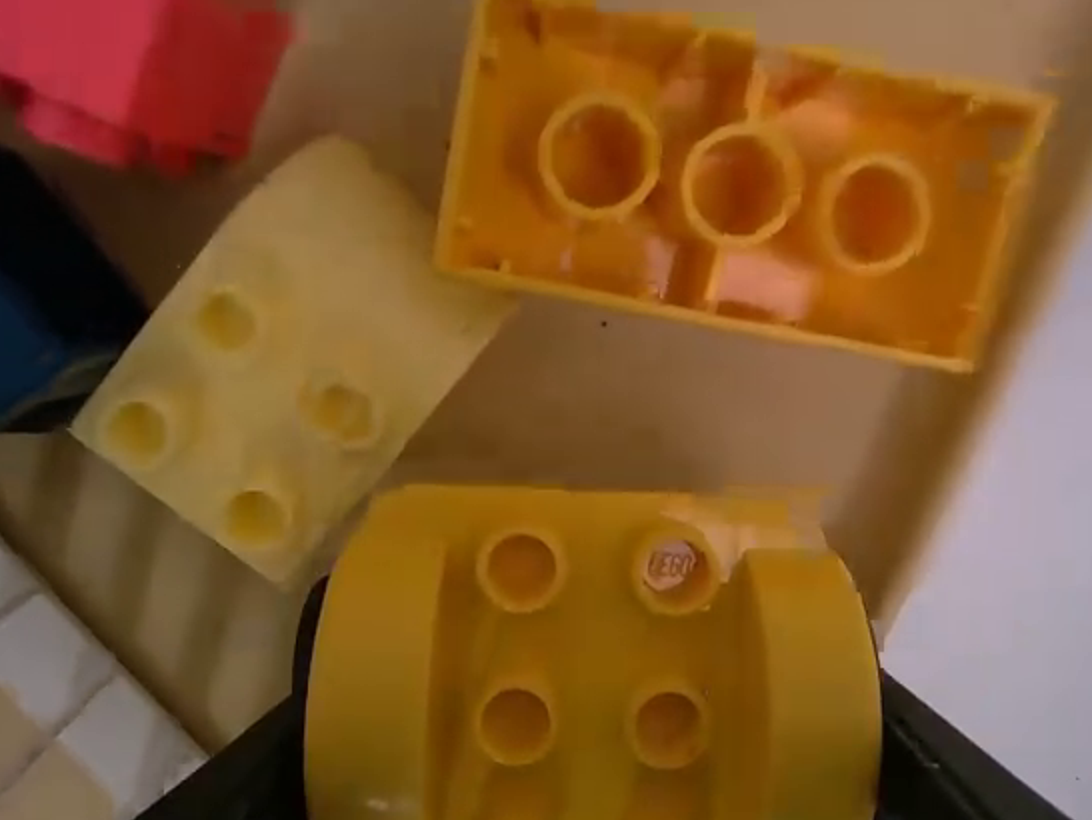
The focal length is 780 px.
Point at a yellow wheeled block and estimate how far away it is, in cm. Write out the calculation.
Position in the image: (585, 699)
Opposite edges: (309, 697), (879, 697)
Size in the image = 879 - 309 = 570 px
Physical size ≈ 5.3 cm
Distance from the camera = focal length * physical size / size in the image = 780 * 5.3 / 570 = 7.3 cm
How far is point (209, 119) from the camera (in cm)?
9.2
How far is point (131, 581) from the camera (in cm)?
12.0
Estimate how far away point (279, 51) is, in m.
0.103
